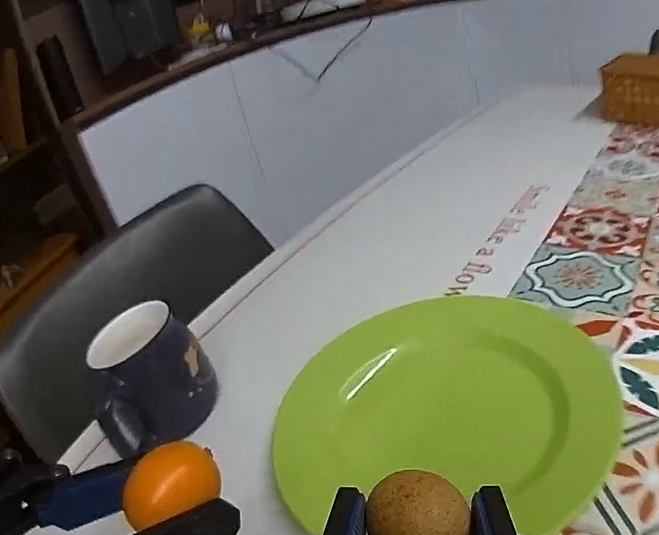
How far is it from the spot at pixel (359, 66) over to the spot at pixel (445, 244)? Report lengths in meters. About 1.062 m.
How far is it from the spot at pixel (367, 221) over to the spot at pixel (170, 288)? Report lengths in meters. About 0.244 m.
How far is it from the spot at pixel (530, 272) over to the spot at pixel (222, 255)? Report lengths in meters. About 0.363 m.
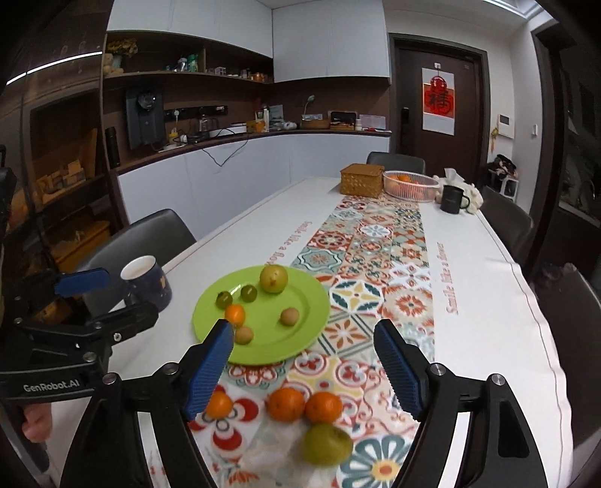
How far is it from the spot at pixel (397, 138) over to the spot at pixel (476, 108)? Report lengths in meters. About 0.961 m.
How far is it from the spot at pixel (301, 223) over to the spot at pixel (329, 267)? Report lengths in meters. About 0.236 m.
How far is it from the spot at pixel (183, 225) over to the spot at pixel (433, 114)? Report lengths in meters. About 2.321 m.
